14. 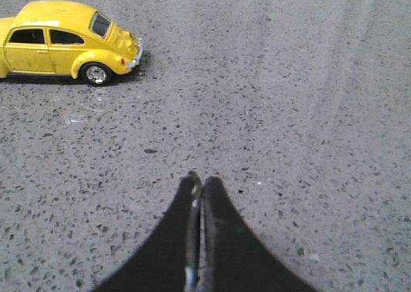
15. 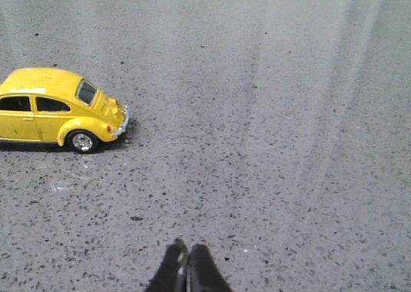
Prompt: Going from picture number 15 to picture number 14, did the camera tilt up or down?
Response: Down.

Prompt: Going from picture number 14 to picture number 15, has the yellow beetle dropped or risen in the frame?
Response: Dropped.

